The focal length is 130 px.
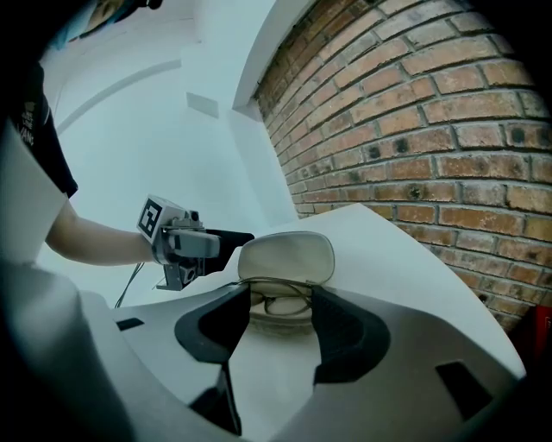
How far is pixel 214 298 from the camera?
80mm

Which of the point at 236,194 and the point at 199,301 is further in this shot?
the point at 236,194

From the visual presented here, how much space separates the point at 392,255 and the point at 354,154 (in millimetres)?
325

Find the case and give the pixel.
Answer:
(286, 256)

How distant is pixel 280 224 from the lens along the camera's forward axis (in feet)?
2.567

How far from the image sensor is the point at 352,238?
0.240 meters

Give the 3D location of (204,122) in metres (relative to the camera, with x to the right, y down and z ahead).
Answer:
(-0.432, -0.590, 0.610)

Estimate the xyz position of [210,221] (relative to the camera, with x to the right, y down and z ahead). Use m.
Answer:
(-0.380, 0.004, 0.691)

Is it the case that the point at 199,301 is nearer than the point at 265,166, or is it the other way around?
the point at 199,301

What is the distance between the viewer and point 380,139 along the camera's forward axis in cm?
25.5

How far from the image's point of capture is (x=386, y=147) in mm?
252

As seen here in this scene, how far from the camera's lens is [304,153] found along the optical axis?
519mm

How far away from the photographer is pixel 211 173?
2.177 ft

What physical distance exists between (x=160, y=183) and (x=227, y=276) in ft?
2.332

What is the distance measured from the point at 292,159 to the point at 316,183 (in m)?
0.178

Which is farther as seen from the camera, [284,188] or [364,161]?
[284,188]

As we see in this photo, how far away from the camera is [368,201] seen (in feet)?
1.209

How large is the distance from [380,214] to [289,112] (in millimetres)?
544
